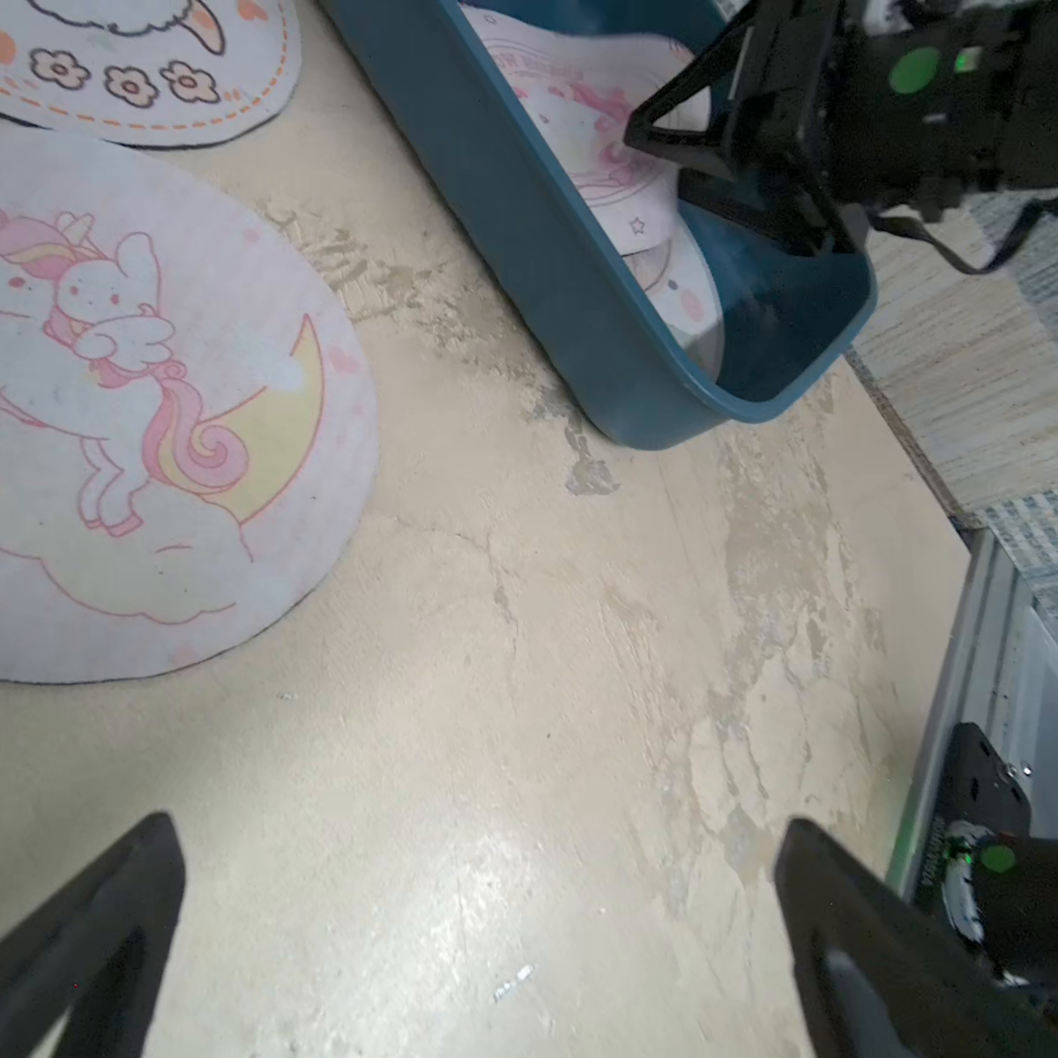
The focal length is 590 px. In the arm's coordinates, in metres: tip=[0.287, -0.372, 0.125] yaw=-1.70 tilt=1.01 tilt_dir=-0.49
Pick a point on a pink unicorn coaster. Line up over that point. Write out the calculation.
Pink unicorn coaster: at (25, 391)
Going straight down, the gripper lands at: (324, 833)
Offset right in the picture ~ -0.103 m
Offset up in the picture ~ 0.111 m
Picture right, in the arm's axes = (cos(yaw), sin(yaw)) = (cos(-1.70), sin(-1.70)) = (-0.129, -0.992)
Picture up, in the arm's axes = (-sin(yaw), cos(yaw)) = (0.992, -0.129)
Move = offset right * picture right + offset up * picture up = -0.103 * (-0.129, -0.992) + 0.111 * (0.992, -0.129) = (0.123, 0.088) m
New position = tip + move = (0.287, -0.372) + (0.123, 0.088) = (0.410, -0.284) m
Distance to move = sqrt(0.123**2 + 0.088**2) = 0.151 m
Already lined up (within 0.02 m)? 0.151 >= 0.02, so no
